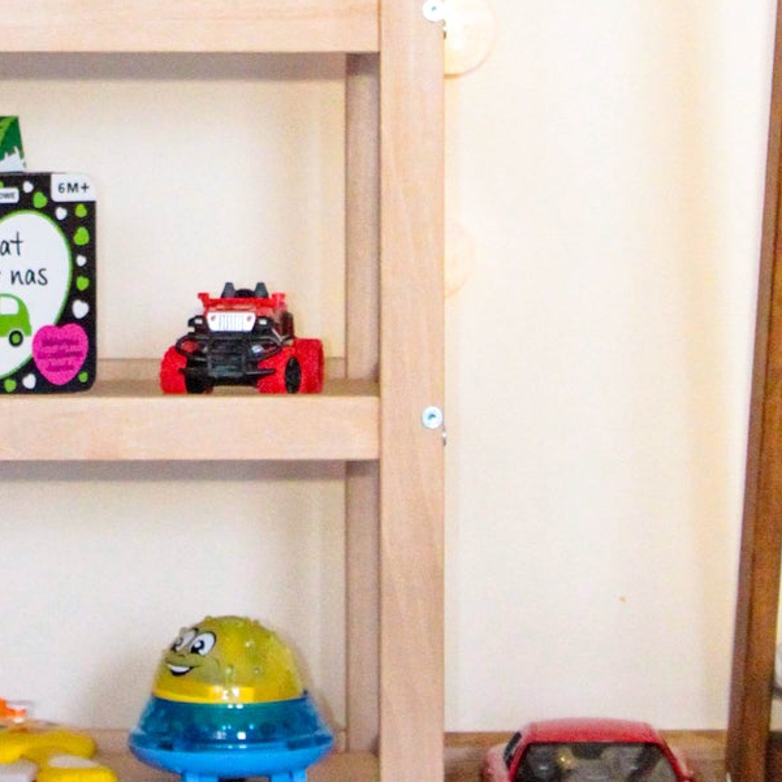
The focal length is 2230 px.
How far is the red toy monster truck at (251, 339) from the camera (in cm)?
202.1
